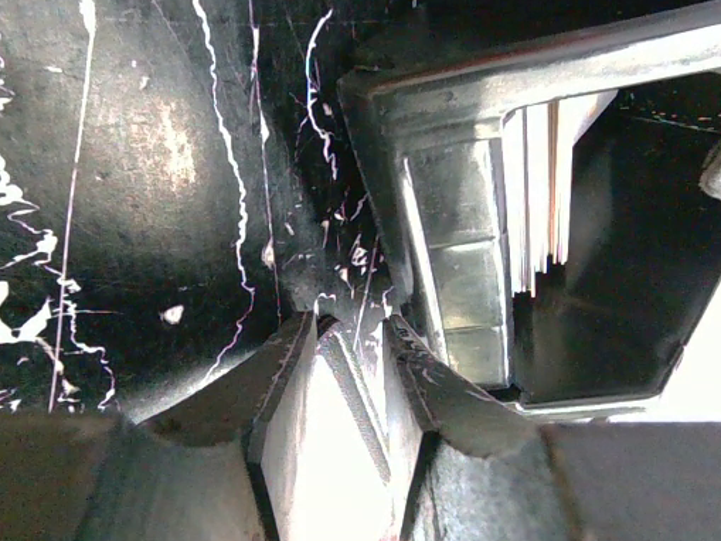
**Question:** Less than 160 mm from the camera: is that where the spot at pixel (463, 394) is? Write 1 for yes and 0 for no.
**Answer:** 1

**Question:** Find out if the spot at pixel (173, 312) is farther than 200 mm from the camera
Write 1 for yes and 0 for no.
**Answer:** 0

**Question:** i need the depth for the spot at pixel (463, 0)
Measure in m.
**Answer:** 0.133 m

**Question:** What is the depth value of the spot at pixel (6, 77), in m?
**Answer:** 0.079 m

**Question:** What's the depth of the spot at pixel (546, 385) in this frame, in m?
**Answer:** 0.167 m

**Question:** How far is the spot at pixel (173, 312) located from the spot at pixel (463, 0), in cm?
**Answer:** 10.1 cm

